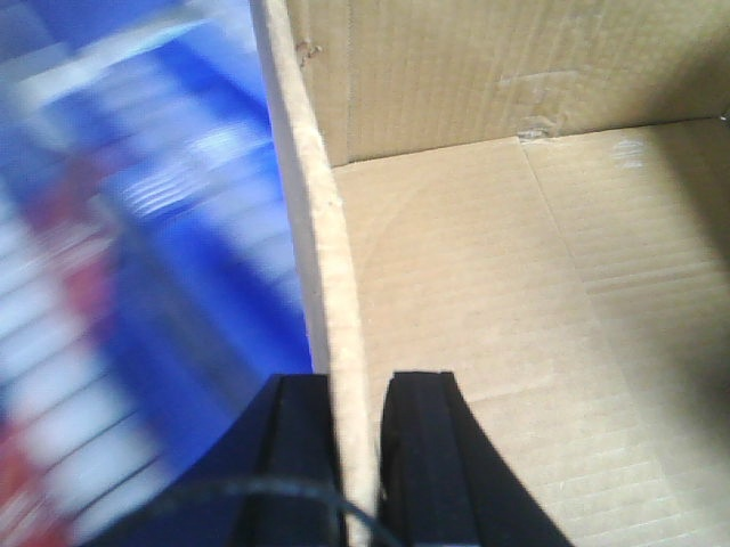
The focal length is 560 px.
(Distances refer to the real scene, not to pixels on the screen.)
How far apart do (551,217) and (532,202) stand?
14 millimetres

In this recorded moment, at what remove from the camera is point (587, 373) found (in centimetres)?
28.3

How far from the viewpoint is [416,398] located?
0.09 m

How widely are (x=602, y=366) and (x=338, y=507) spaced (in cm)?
24.6

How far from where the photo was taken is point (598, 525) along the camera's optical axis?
25.2cm

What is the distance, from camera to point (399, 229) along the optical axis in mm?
323

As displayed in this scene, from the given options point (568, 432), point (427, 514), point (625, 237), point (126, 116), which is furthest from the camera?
point (126, 116)

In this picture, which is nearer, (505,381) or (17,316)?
(505,381)

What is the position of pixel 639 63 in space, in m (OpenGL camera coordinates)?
(0.162, 0.105, -0.318)

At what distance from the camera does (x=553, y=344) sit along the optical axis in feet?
0.95

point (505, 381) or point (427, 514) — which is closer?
point (427, 514)

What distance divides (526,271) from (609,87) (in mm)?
121

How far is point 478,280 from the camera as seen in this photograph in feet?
1.01

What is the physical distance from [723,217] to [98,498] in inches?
15.31

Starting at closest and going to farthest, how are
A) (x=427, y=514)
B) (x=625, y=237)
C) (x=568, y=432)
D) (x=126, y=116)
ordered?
(x=427, y=514) → (x=568, y=432) → (x=625, y=237) → (x=126, y=116)

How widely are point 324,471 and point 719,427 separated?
26.9 cm

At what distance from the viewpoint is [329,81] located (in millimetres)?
280

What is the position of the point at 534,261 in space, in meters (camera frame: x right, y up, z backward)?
(0.103, -0.007, -0.317)

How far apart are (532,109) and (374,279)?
0.14 m

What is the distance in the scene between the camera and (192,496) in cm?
6.9

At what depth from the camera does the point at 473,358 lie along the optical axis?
285mm

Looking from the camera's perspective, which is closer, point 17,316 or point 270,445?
point 270,445

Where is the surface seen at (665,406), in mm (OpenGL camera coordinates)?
(154, -77, -278)
